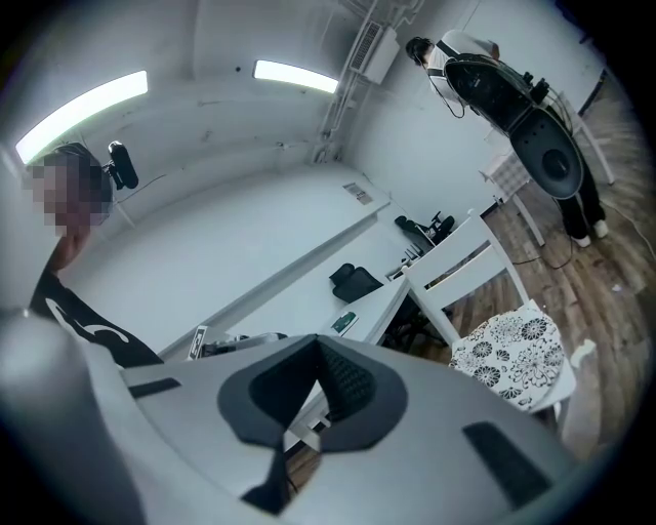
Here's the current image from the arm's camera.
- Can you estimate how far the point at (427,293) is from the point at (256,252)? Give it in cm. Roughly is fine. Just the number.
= 156
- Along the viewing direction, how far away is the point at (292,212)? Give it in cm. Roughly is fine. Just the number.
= 197
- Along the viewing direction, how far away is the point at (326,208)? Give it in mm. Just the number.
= 2188
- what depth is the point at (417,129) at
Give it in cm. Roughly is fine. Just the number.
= 186
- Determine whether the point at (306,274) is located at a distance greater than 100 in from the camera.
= Nope.
